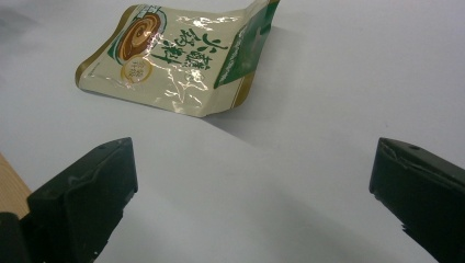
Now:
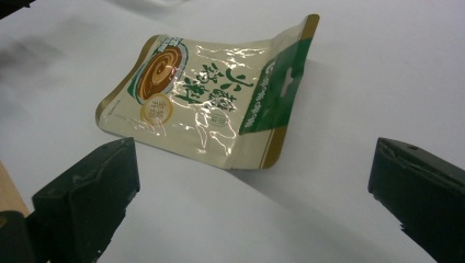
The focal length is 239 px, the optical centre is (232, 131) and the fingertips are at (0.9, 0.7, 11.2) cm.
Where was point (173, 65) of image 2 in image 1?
[152, 29]
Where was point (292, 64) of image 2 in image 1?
[261, 24]
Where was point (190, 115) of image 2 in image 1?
[168, 74]
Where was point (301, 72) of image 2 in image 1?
[268, 29]
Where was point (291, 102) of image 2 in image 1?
[258, 52]
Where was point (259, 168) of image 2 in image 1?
[230, 108]
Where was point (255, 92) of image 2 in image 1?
[229, 53]
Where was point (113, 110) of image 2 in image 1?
[93, 71]
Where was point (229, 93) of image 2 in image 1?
[205, 54]
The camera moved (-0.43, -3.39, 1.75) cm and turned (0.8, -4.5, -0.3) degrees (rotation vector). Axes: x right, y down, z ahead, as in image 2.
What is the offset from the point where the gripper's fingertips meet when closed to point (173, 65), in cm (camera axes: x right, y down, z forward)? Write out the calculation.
Match in image 1: (152, 29)
Lens distortion: small
With the camera's turn undone = (152, 29) rotated by (-0.8, 4.5, 0.3) degrees = (173, 35)
Disparity in y = 35 - 65 = -30 px
Pixels from centre = 35 - 131 = -96 px
Depth = (focal length * move down - pixels from centre * move ahead) / disparity = (239 * (-3.39) - (-96) * 1.75) / (-30) = (-810.21 - (-168)) / (-30) = -642.21 / (-30) = 21.4 cm
Right of the camera = (x - centre x) * depth / focal length = (173 - 232) * 21.4 / 239 = -5.3 cm
Down from the camera = (y - centre y) * depth / focal length = (65 - 131) * 21.4 / 239 = -5.9 cm
From the fingertips = (right, down, depth) - fingertips = (-5.3, -5.9, 21.4) - (0.9, 0.7, 11.2) = (-6.2, -6.6, 10.2) cm
Between the fingers? no
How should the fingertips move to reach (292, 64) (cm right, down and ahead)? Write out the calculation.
Match in image 1: (261, 24)
Lens distortion: small
With the camera's turn undone = (261, 24) rotated by (-0.8, 4.5, 0.3) degrees = (281, 27)
Disparity in y = 27 - 64 = -37 px
Pixels from centre = 27 - 131 = -104 px
Depth = (focal length * move down - pixels from centre * move ahead) / disparity = (239 * (-3.39) - (-104) * 1.75) / (-37) = (-810.21 - (-182)) / (-37) = -628.21 / (-37) = 17.0 cm
Right of the camera = (x - centre x) * depth / focal length = (292 - 232) * 17.0 / 239 = 4.3 cm
Down from the camera = (y - centre y) * depth / focal length = (64 - 131) * 17.0 / 239 = -4.8 cm
From the fingertips = (right, down, depth) - fingertips = (4.3, -4.8, 17.0) - (0.9, 0.7, 11.2) = (3.4, -5.5, 5.8) cm
Between the fingers? no
